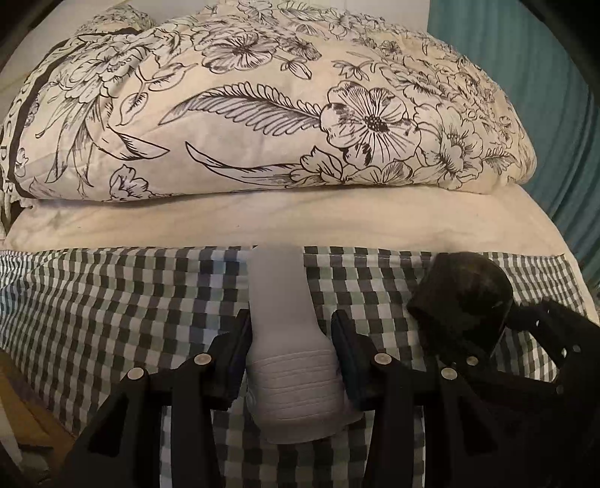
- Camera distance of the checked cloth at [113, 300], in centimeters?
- Roughly 13.7 centimeters
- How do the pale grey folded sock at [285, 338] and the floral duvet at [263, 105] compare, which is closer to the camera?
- The pale grey folded sock
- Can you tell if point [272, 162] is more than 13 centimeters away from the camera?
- Yes
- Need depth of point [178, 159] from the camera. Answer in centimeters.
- Roughly 16.9 centimeters
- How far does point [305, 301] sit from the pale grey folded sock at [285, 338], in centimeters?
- Roughly 2.4 centimeters
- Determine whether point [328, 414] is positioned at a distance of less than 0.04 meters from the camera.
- No
